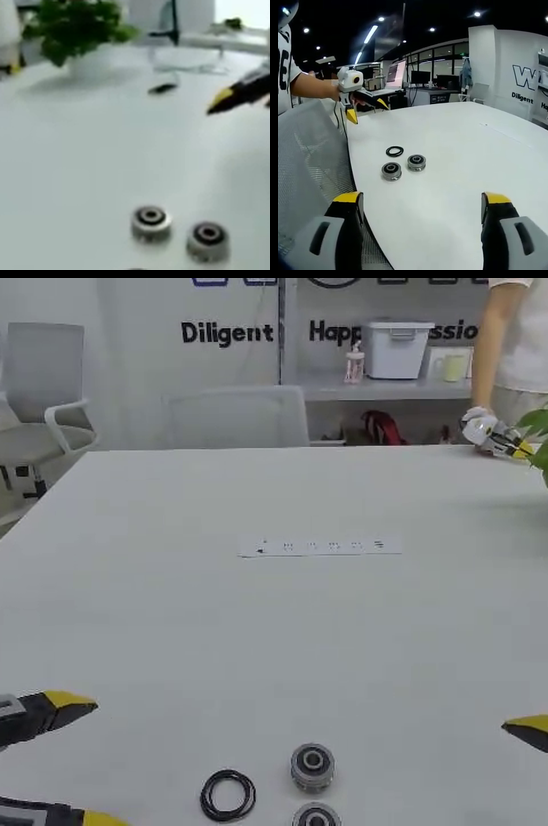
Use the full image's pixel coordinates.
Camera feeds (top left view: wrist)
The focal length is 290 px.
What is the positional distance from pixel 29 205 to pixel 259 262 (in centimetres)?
27.1

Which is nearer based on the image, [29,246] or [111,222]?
[29,246]

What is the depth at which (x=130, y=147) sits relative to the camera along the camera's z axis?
0.478 meters

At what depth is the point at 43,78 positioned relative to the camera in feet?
3.547

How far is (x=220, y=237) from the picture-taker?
25.3 centimetres

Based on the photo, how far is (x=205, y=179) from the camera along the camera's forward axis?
1.266 feet

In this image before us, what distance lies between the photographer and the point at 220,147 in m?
0.477

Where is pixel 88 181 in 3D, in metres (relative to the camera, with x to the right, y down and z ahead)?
(-0.063, 0.062, 0.385)

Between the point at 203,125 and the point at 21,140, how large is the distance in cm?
35.5

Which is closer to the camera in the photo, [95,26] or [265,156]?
[265,156]

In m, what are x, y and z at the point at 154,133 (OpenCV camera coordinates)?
(0.035, -0.003, 0.532)

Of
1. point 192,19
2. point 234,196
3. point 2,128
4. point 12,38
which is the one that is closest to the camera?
point 234,196

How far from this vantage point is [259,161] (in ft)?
1.419

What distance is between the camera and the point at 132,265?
24.7 cm

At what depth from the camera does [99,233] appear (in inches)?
11.33

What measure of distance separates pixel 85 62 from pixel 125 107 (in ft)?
1.082

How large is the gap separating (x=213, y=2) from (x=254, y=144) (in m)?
4.891
